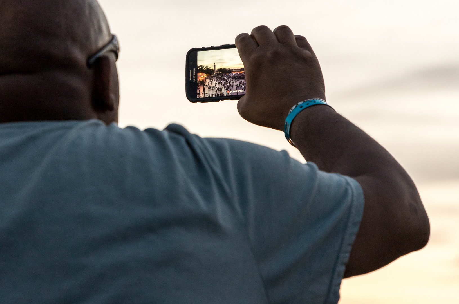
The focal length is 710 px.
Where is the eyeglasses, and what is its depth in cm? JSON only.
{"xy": [104, 49], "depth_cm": 68.7}
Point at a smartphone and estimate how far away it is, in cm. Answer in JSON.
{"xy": [214, 74], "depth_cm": 103.3}
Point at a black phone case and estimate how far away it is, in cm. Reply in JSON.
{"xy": [190, 80], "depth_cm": 101.1}
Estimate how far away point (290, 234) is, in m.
0.613
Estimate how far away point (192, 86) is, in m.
1.015
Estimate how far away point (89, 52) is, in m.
0.668
